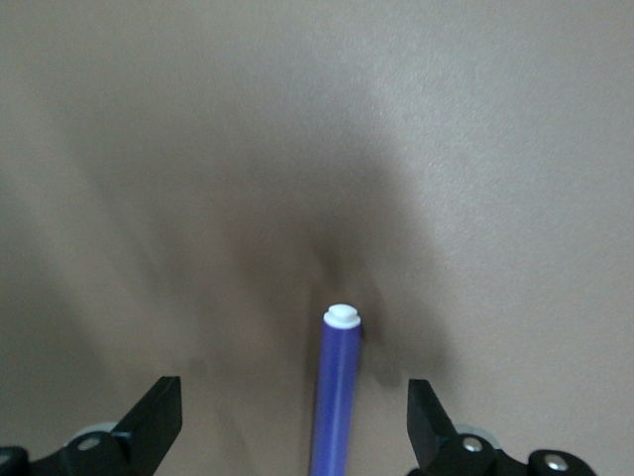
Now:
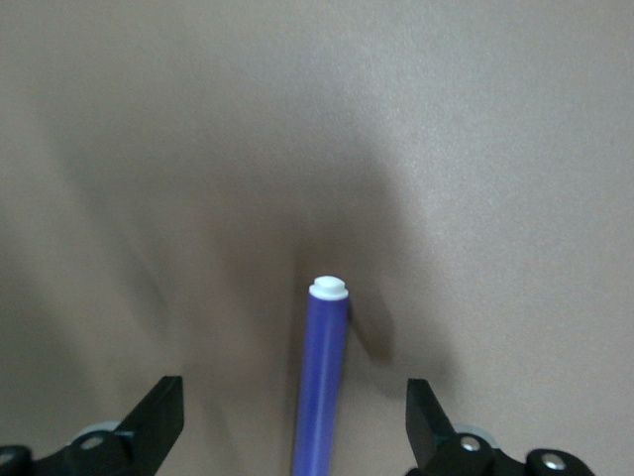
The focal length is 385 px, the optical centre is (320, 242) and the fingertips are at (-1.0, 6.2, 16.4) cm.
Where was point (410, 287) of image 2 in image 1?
[415, 282]
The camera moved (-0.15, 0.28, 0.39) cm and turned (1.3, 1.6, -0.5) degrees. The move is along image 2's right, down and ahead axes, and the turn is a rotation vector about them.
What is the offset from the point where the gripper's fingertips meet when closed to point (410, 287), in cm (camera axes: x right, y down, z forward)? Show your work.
In image 1: (415, 282)
Lens distortion: small
With the camera's turn undone = (415, 282) rotated by (-1.3, -1.6, 0.5) degrees = (404, 291)
Parallax in x = 404 - 410 = -6 px, too small to triangulate
Depth ~ 14.6 cm
Right of the camera = (x - centre x) * depth / focal length = (410 - 320) * 14.6 / 385 = 3.4 cm
Down from the camera = (y - centre y) * depth / focal length = (287 - 242) * 14.6 / 385 = 1.7 cm
Offset = (right, down, depth) - fingertips = (3.4, 1.7, 14.6) - (-1.0, 6.2, 16.4) = (4.4, -4.5, -1.8) cm
Between the fingers? no
